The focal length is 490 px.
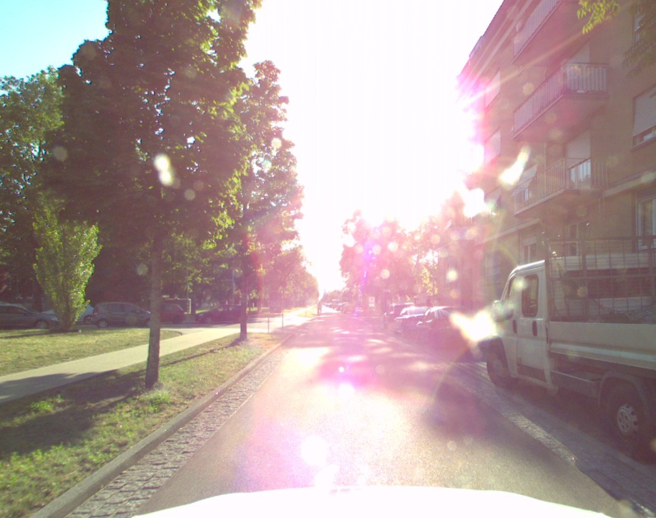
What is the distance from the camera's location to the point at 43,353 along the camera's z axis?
13.6 m

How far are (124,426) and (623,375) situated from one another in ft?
18.4

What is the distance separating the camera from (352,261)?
206 feet

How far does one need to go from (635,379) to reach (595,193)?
11542mm

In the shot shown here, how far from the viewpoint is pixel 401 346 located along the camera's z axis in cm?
1708

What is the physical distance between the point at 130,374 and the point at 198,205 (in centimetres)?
483

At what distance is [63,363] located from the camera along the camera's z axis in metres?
12.0

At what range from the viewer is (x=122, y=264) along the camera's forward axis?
40318 mm

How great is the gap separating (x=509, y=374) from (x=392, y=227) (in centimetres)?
4837

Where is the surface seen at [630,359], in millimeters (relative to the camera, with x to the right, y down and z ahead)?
(2933, 950, 4494)

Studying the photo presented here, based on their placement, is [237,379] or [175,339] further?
[175,339]

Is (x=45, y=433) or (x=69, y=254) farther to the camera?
(x=69, y=254)

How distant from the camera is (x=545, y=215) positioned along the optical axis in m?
17.8

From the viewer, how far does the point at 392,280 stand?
2397 inches

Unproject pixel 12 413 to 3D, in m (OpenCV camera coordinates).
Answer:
(-4.19, 2.05, 6.67)

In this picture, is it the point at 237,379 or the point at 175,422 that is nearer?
the point at 175,422

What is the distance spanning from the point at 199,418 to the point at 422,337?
12.4m

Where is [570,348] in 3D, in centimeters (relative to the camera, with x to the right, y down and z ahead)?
(300, 108, 579)

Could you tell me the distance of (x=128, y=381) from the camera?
915cm

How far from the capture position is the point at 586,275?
6490 mm

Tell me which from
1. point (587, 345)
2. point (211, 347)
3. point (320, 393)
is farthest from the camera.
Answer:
point (211, 347)

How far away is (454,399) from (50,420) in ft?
18.6

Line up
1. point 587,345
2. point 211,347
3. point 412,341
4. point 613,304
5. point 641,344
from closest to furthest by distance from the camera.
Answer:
point 641,344, point 587,345, point 613,304, point 211,347, point 412,341
